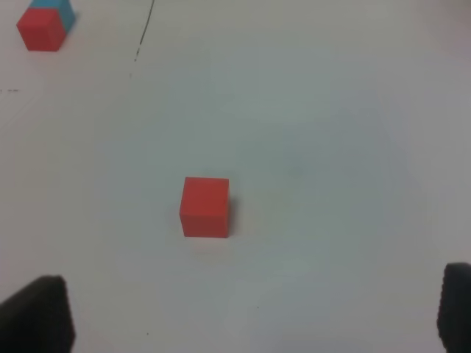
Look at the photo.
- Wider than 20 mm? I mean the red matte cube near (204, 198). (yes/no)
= yes
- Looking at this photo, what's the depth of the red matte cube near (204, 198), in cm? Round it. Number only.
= 39
